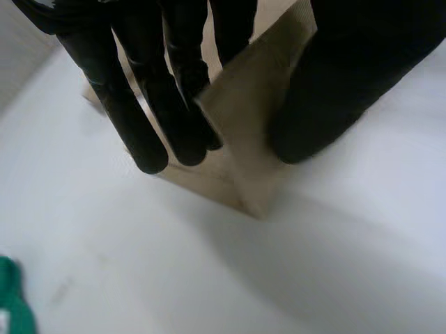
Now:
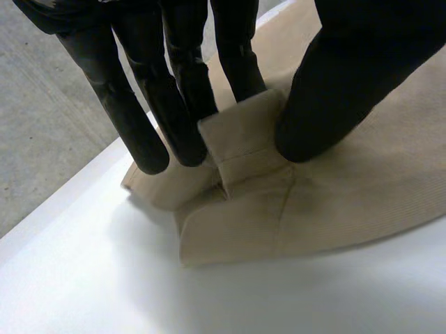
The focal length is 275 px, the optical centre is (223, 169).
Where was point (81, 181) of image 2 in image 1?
[50, 82]
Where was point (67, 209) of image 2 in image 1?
[48, 103]
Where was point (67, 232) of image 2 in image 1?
[52, 116]
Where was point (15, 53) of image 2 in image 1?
out of view
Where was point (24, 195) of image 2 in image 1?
[11, 91]
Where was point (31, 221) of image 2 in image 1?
[24, 109]
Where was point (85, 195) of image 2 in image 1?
[56, 94]
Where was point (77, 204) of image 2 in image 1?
[53, 100]
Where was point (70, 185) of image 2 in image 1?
[43, 84]
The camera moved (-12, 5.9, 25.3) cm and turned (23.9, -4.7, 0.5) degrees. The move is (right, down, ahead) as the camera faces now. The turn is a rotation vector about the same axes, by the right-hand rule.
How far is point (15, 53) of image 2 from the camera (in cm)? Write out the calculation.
Same point in image 1: out of view, so can't triangulate
Depth ≈ 42.6 cm
